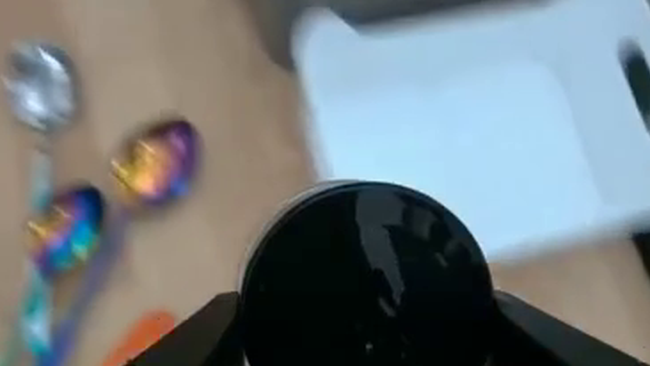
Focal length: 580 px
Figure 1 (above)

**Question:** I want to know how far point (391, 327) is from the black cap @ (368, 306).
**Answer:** 5 mm

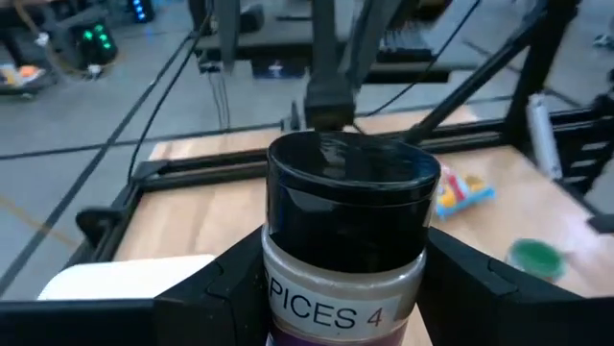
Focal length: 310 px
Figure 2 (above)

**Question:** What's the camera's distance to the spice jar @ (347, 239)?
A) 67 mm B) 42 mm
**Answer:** A

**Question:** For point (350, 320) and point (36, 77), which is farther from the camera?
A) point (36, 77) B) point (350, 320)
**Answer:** A

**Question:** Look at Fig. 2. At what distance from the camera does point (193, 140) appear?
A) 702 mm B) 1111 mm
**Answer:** A

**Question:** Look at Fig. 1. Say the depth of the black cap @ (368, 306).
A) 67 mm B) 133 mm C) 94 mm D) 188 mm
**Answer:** C

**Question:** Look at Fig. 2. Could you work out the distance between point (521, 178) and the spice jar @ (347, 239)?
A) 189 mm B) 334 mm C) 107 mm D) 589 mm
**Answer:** D

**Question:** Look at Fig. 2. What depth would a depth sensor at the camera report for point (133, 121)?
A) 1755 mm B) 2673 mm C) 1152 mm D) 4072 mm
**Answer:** B

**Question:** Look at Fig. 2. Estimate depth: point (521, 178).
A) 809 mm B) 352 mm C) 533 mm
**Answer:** C

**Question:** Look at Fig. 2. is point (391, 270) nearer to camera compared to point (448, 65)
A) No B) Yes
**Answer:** B

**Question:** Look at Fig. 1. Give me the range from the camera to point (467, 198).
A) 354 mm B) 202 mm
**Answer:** A

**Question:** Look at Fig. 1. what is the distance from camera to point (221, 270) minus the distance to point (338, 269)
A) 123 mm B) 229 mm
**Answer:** B

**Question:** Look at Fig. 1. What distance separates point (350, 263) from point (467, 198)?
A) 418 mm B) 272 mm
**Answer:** B

